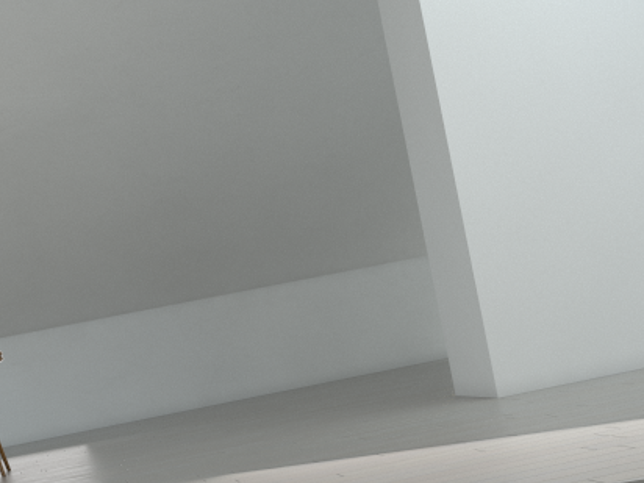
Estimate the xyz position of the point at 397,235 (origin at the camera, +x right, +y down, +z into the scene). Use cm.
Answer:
(63, -5, 1189)

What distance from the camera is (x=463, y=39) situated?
7.06 meters

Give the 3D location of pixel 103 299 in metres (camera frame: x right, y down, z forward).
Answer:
(-1.81, 0.48, 11.43)

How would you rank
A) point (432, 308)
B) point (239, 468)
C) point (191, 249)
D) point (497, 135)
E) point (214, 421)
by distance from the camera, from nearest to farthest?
point (239, 468) < point (497, 135) < point (214, 421) < point (191, 249) < point (432, 308)

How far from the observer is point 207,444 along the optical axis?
24.4 feet

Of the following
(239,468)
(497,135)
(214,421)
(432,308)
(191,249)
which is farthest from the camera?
(432,308)

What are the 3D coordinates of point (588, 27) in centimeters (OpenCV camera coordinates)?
(132, -106, 719)

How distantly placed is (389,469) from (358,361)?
7260mm

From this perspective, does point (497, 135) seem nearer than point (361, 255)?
Yes

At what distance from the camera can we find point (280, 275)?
38.9 ft

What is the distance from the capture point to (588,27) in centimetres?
719

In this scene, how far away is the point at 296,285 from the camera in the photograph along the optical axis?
12.0 meters

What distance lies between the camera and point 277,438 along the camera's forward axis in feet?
22.9

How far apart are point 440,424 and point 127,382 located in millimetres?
5923

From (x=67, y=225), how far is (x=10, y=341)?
55.1 inches

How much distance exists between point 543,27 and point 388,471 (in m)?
3.16

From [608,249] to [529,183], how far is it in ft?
1.71

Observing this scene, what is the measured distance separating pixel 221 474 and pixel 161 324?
6114 mm

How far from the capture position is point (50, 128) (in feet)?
32.3

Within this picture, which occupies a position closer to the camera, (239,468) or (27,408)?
(239,468)

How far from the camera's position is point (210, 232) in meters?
11.2

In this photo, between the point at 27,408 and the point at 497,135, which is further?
the point at 27,408

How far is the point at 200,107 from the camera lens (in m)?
10.1
